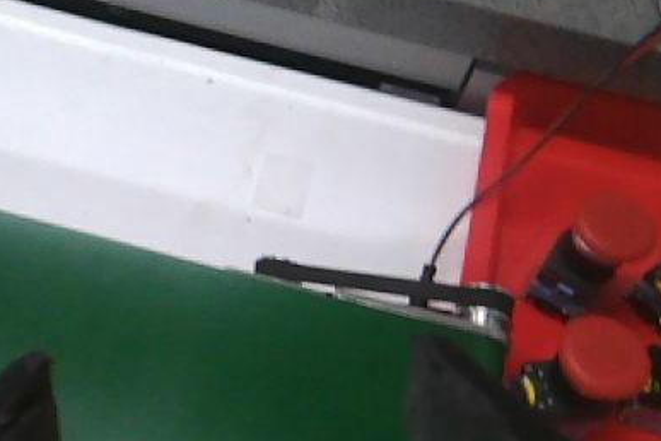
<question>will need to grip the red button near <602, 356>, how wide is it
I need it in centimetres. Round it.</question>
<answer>4 centimetres or so.</answer>
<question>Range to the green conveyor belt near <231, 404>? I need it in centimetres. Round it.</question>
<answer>Its depth is about 34 centimetres.</answer>
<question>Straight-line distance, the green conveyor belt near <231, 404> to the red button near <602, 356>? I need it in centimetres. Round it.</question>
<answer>16 centimetres</answer>
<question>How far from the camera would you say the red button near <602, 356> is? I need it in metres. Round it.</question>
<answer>It's 0.35 metres away.</answer>
